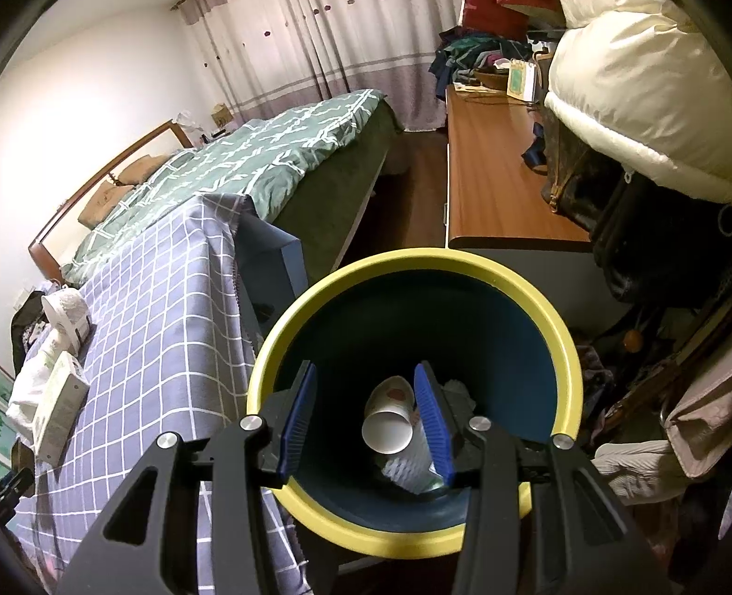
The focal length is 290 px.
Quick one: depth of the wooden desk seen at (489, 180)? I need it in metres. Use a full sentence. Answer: The wooden desk seen at (489, 180) lies at roughly 0.530 m from the camera.
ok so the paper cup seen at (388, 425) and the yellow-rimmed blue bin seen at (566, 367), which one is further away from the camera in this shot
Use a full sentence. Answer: Of the paper cup seen at (388, 425) and the yellow-rimmed blue bin seen at (566, 367), the more distant from the viewpoint is the paper cup.
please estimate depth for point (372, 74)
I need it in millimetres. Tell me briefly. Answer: Along the camera's viewing axis, point (372, 74) is 2017 mm out.
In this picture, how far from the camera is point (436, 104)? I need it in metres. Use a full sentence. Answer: Relative to the camera, point (436, 104) sits at a depth of 2.097 m.
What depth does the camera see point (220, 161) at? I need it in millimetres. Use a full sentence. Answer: From the viewpoint of this photo, point (220, 161) is 1291 mm away.
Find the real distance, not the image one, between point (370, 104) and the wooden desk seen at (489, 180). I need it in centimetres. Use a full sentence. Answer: Measured in 3D, the distance from point (370, 104) to the wooden desk seen at (489, 180) is 124.7 cm.
